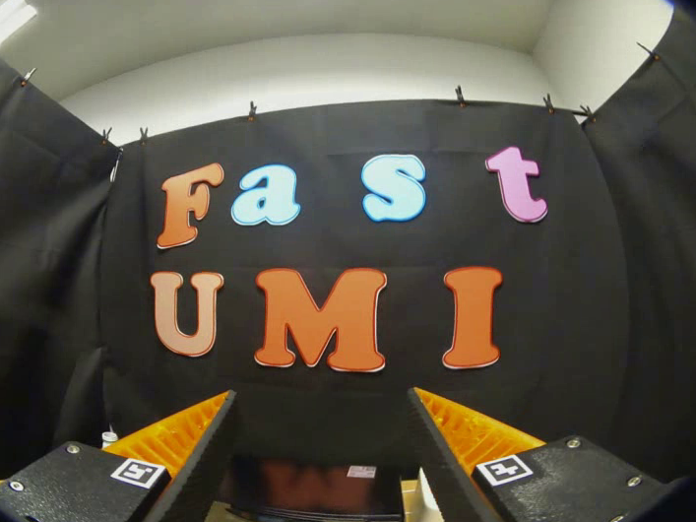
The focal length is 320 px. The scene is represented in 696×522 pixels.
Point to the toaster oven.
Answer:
[306, 515]

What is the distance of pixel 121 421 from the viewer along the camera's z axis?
0.80 meters

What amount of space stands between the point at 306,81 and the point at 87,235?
56.93 inches

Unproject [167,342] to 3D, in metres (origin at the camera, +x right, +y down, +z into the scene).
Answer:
(-0.549, 0.289, 0.851)

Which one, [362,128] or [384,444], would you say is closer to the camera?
[384,444]

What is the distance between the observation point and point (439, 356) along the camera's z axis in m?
0.74

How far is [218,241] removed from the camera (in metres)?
0.90

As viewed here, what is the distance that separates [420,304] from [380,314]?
4.11 inches

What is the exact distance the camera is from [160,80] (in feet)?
5.38

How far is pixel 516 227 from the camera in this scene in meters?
0.81

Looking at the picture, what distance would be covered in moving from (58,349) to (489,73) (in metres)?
2.67

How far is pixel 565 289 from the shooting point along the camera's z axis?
74.2 cm

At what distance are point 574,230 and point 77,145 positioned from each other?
5.940 feet

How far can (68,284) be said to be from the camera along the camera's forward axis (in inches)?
31.66

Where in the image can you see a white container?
[427, 515]

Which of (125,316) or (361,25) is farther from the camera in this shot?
(361,25)

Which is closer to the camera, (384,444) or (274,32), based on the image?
(384,444)

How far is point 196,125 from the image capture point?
1.07 meters

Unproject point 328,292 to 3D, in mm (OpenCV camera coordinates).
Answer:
(-49, 90, 815)
